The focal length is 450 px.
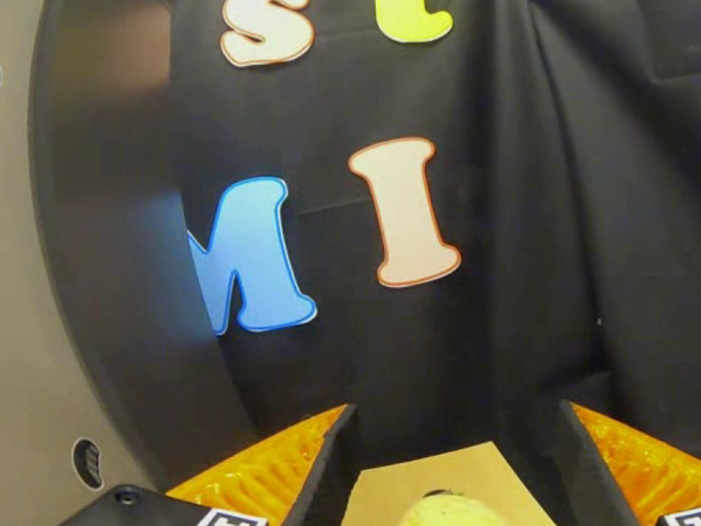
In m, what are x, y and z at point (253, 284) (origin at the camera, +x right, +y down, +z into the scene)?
(-0.173, 0.045, 0.762)

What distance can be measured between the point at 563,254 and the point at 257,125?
0.606 metres

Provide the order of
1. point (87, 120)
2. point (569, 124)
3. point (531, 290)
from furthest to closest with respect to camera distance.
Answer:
point (531, 290)
point (569, 124)
point (87, 120)

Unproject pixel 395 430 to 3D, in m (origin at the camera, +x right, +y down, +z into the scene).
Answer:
(0.074, 0.378, 0.814)

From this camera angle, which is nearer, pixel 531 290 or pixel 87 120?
pixel 87 120

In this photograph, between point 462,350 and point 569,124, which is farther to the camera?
point 462,350

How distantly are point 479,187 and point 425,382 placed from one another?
0.434 metres

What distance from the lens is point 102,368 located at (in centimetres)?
30.3

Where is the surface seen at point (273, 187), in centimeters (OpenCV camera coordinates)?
(-13.8, -14.6, 75.3)

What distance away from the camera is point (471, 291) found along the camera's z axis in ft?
2.597

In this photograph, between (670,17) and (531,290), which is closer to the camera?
(670,17)

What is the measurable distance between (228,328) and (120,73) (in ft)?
1.713

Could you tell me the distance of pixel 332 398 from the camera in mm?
800

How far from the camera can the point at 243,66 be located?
2.388 ft

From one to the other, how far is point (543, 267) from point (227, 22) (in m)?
0.806

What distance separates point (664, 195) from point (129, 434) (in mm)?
736

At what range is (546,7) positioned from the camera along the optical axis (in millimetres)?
639

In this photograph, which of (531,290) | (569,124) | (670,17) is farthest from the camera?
(531,290)

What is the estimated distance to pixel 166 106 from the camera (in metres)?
0.533

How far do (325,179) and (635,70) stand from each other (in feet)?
1.856

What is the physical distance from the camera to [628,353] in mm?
602

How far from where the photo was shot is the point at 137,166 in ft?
1.446

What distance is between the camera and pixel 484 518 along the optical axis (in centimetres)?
47.3
